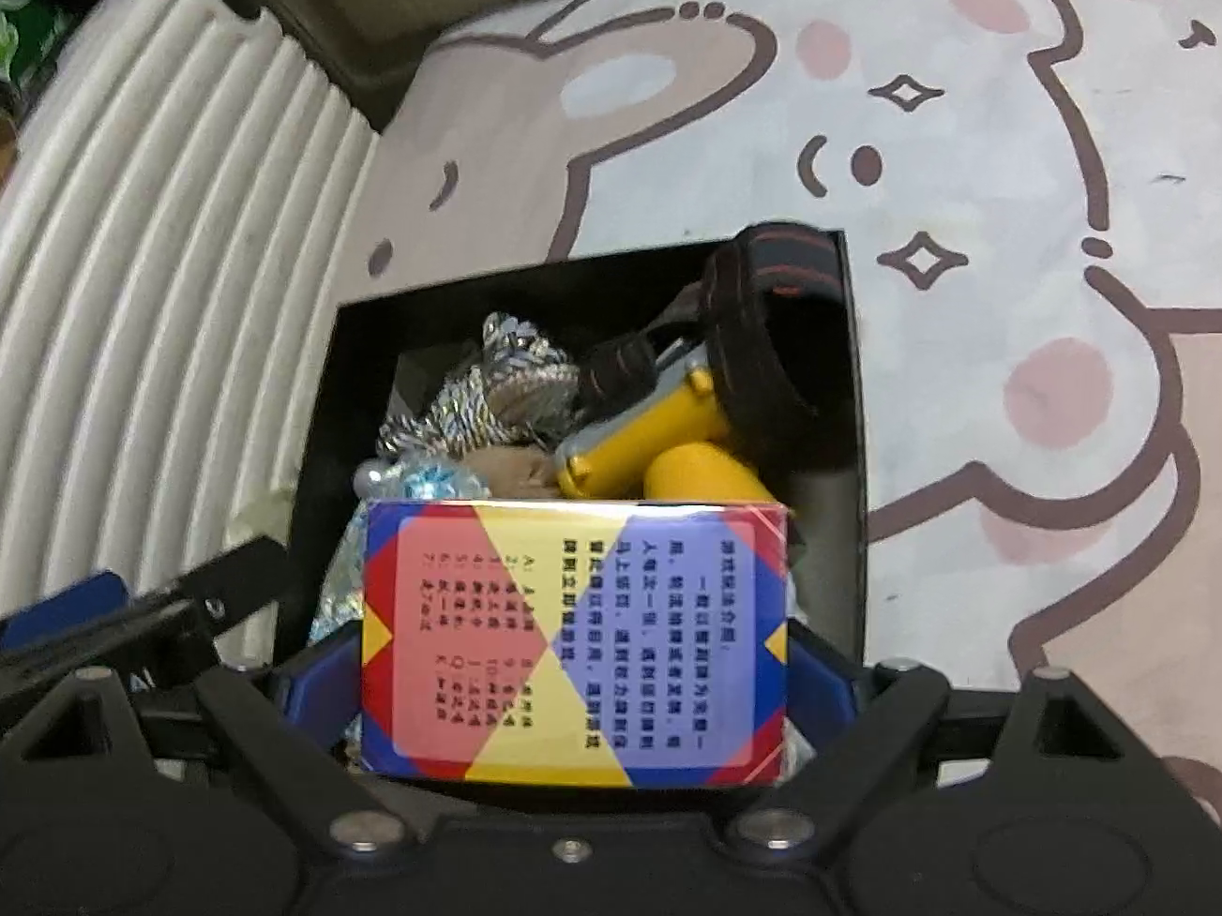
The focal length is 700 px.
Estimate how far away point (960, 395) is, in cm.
22.9
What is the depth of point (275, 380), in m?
0.35
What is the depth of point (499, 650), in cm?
11.2
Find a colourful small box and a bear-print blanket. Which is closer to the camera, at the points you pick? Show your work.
Colourful small box: at (539, 642), depth: about 11.2 cm
Bear-print blanket: at (1060, 156), depth: about 23.7 cm
Comparison: 11.2 < 23.7
Closer: colourful small box
